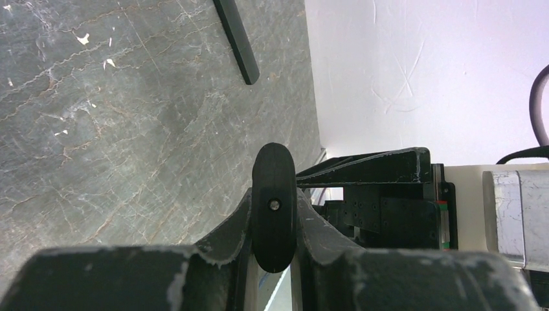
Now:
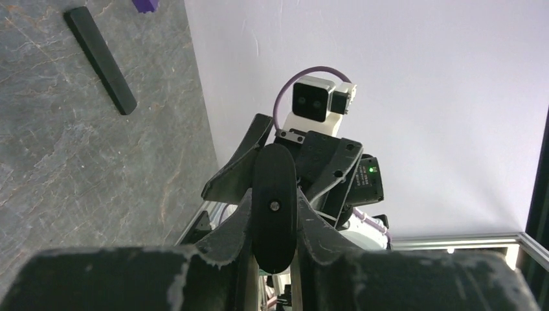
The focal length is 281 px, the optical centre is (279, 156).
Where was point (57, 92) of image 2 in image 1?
[201, 61]
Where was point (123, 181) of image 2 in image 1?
[245, 149]
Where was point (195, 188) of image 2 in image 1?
[300, 162]
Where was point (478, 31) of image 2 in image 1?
out of view
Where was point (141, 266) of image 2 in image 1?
on the gripper
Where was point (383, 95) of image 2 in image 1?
[536, 67]
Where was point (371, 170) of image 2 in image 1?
moved
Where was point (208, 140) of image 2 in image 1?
[313, 113]
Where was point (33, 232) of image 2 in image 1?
[182, 189]
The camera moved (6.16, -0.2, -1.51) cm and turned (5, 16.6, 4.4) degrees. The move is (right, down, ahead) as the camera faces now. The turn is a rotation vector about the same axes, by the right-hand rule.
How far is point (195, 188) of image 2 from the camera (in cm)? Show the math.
Match in image 1: (300, 162)
Lens distortion: small
Corrected for the turn = (300, 162) rotated by (-5, -16.6, -4.4) degrees = (219, 189)
Disparity in x = 219 − 195 = 24 px
Pixels from centre = 219 − 279 = -60 px
Depth = (focal length × move right − pixels from centre × move ahead) ÷ disparity = (281 × 6.16 − (-60) × (-1.51)) ÷ 24 = (1730.96 − 90.6) ÷ 24 = 1640.36 ÷ 24 = 68.3 cm
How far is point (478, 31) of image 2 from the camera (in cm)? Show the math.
Match in image 1: out of view, so can't triangulate
Depth ≈ 69.8 cm
